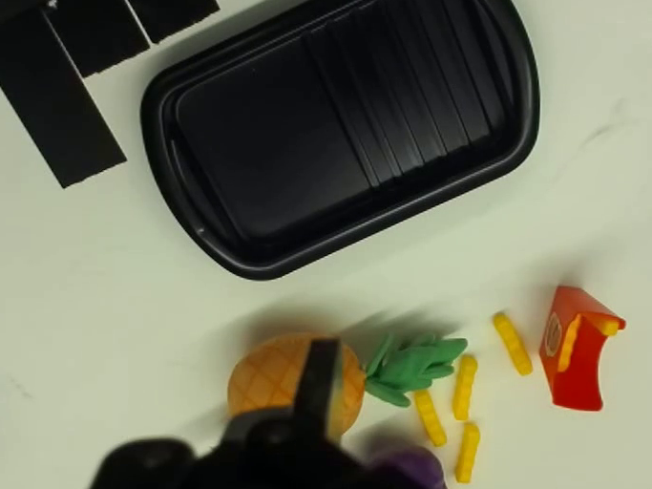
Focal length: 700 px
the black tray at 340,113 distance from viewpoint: 47 cm
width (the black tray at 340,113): 16 cm
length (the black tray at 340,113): 26 cm
